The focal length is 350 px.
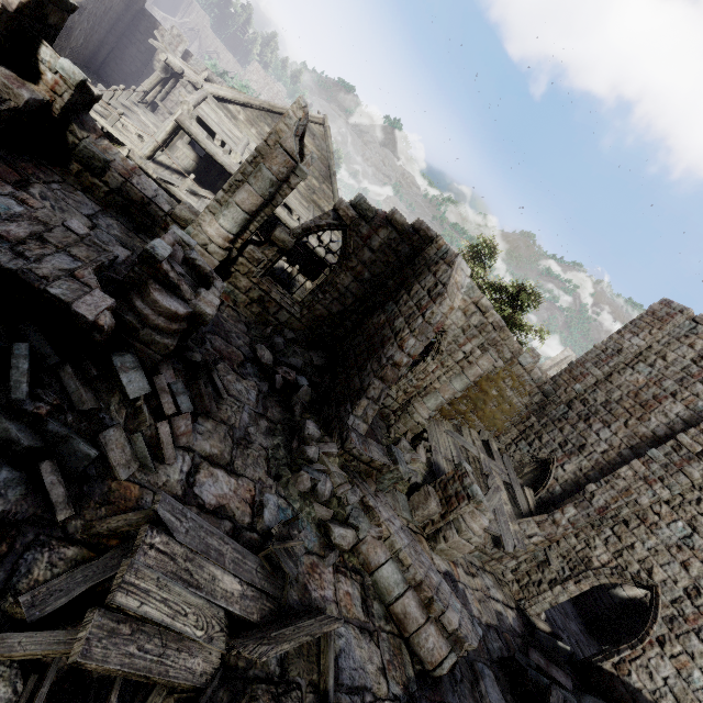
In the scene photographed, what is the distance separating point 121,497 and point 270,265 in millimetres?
7795

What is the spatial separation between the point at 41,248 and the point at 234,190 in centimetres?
569

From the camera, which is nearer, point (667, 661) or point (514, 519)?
point (667, 661)

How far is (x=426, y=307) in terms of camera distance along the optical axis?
966cm

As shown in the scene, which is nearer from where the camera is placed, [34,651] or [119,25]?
[34,651]

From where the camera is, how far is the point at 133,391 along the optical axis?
17.0 ft

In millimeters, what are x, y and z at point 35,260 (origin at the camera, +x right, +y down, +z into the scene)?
(-3983, -1143, 4434)

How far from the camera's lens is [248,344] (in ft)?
32.9

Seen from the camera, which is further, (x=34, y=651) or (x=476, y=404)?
(x=476, y=404)

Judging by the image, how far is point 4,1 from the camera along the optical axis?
21.5 feet

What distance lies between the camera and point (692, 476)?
11.2 meters

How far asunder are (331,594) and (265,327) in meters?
7.38

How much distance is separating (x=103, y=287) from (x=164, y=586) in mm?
5289

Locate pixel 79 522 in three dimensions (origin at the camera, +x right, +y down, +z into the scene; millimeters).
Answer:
(-3172, 1993, 4102)

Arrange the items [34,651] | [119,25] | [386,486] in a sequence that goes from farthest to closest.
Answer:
[119,25] → [386,486] → [34,651]

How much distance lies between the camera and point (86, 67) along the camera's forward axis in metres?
24.3

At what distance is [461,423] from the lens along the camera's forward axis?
625 inches

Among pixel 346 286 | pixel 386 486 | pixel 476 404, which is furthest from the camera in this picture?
pixel 476 404

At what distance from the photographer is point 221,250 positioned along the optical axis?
31.7 ft

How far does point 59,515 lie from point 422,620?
6.42 metres

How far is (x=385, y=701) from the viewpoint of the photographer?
5.71 meters

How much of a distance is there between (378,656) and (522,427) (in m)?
12.8

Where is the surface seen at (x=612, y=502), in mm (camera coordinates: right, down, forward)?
(8982, 5200, 12102)
